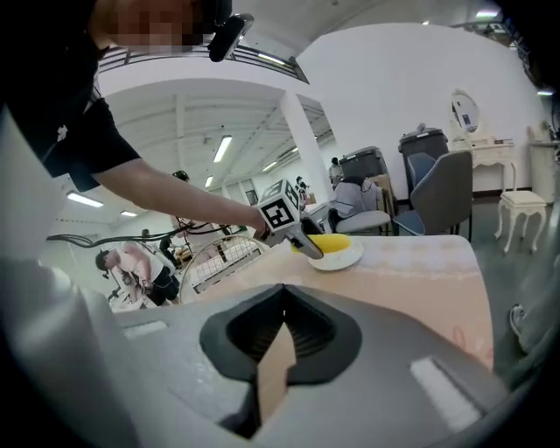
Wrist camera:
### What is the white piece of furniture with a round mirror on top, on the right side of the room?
It is a dressing table.

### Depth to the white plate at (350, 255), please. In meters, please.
0.31 m

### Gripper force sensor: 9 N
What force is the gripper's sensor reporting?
The gripper force sensor reports 9 N.

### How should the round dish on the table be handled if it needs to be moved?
Keep it level and grip the rim gently

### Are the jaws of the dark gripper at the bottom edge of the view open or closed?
Open, at least partly

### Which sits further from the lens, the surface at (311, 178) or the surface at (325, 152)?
the surface at (325, 152)

